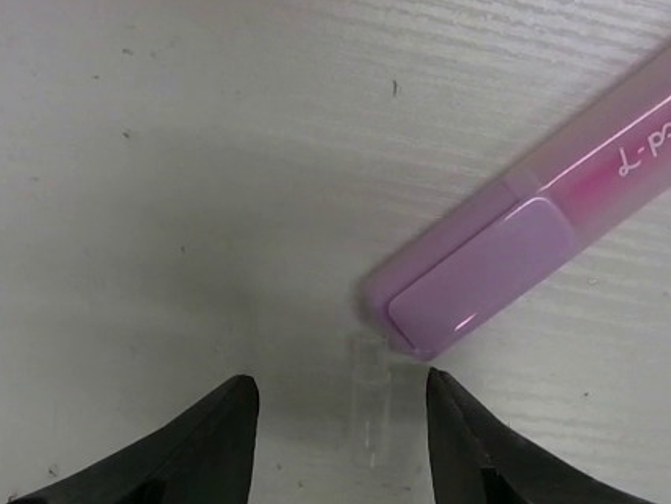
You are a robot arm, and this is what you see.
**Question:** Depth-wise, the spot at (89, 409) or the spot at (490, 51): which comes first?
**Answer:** the spot at (490, 51)

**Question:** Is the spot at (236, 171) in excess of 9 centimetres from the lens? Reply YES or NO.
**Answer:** YES

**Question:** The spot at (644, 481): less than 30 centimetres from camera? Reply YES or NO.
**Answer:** YES

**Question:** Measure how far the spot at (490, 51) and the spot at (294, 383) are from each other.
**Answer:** 8.8 centimetres

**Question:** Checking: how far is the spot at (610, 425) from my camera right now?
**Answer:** 15.0 centimetres

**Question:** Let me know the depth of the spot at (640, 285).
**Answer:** 14.2 centimetres

